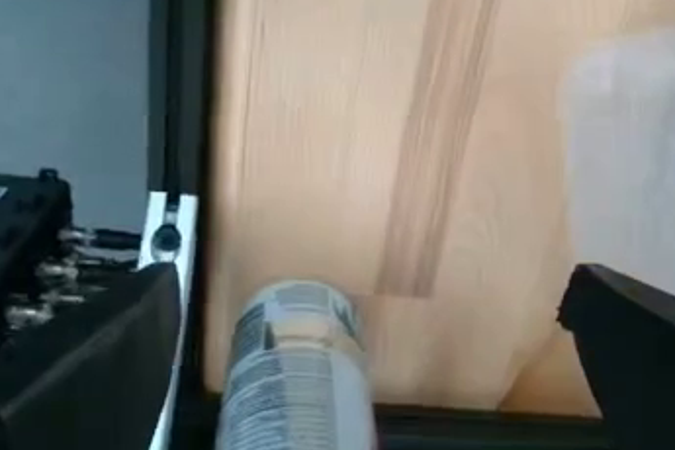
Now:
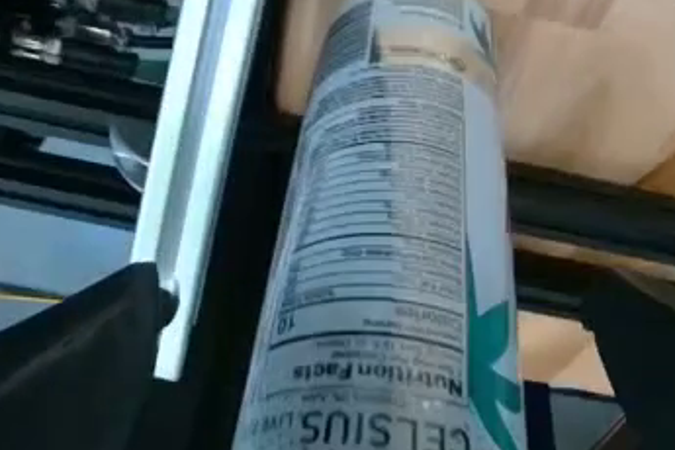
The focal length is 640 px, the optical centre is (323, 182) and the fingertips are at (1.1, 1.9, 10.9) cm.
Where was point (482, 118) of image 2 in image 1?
[348, 378]
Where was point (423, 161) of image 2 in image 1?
[304, 416]
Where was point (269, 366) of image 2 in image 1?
out of view
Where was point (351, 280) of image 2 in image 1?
out of view
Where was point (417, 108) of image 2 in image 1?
[299, 379]
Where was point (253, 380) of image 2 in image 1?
out of view
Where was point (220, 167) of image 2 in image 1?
[162, 443]
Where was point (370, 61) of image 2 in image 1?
[265, 348]
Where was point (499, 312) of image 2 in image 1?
out of view
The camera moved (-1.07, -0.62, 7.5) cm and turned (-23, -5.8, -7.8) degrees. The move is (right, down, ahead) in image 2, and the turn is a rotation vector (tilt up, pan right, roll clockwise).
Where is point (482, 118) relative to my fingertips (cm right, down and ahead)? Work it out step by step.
In image 1: (348, 378)
Lens distortion: small
Without the rotation = (348, 378) rotated by (23, 5.8, 7.8) degrees = (403, 122)
Disparity in x = 403 − 482 = -79 px
Pixels from centre = 403 − 323 = 80 px
Depth = (focal length × move right − pixels from centre × move ahead) ÷ disparity = (640 × (-1.07) − 80 × 7.5) ÷ (-79) = (-684.8 − 600) ÷ (-79) = -1284.8 ÷ (-79) = 16.3 cm
Right of the camera = (x − centre x) × depth ÷ focal length = (482 − 323) × 16.3 ÷ 640 = 4.0 cm
Down from the camera = (y − centre y) × depth ÷ focal length = (118 − 182) × 16.3 ÷ 640 = -1.6 cm
From the fingertips = (right, down, depth) − fingertips = (4.0, -1.6, 16.3) − (1.1, 1.9, 10.9) = (2.9, -3.5, 5.4) cm
Between the fingers? no
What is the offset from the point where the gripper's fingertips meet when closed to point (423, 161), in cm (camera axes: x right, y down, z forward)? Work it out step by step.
In image 1: (304, 416)
Lens distortion: small
Without the rotation = (304, 416) rotated by (23, 5.8, 7.8) degrees = (356, 150)
Disparity in x = 356 − 423 = -67 px
Pixels from centre = 356 − 323 = 33 px
Depth = (focal length × move right − pixels from centre × move ahead) ÷ disparity = (640 × (-1.07) − 33 × 7.5) ÷ (-67) = (-684.8 − 247.5) ÷ (-67) = -932.3 ÷ (-67) = 13.9 cm
Right of the camera = (x − centre x) × depth ÷ focal length = (423 − 323) × 13.9 ÷ 640 = 2.2 cm
Down from the camera = (y − centre y) × depth ÷ focal length = (161 − 182) × 13.9 ÷ 640 = -0.5 cm
From the fingertips = (right, down, depth) − fingertips = (2.2, -0.5, 13.9) − (1.1, 1.9, 10.9) = (1.1, -2.4, 3.0) cm
Between the fingers? no
